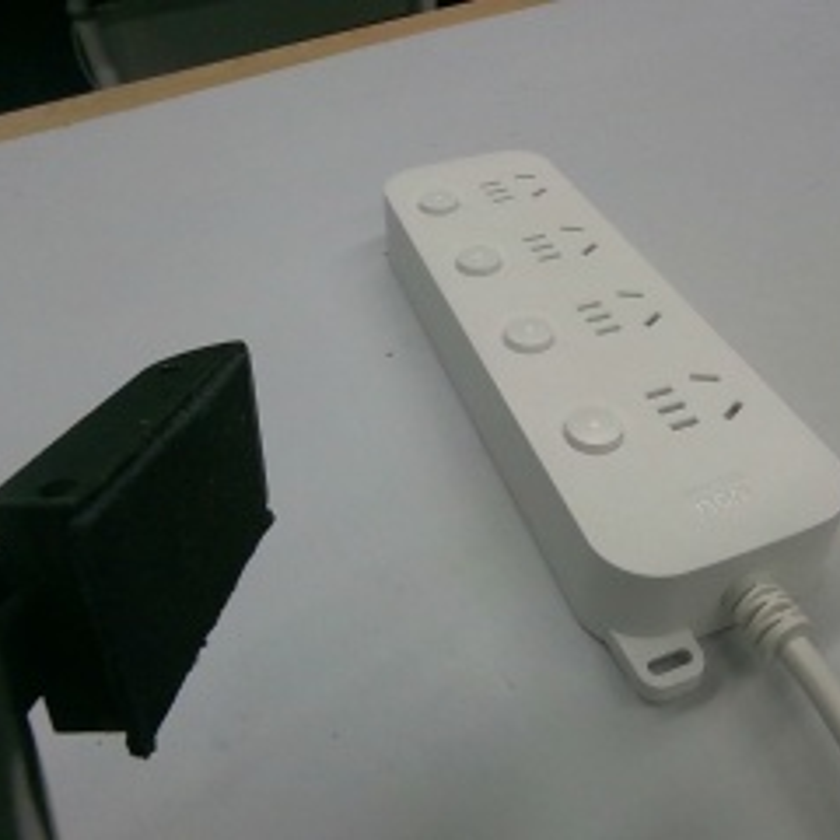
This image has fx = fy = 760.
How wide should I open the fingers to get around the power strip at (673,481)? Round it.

3 inches.

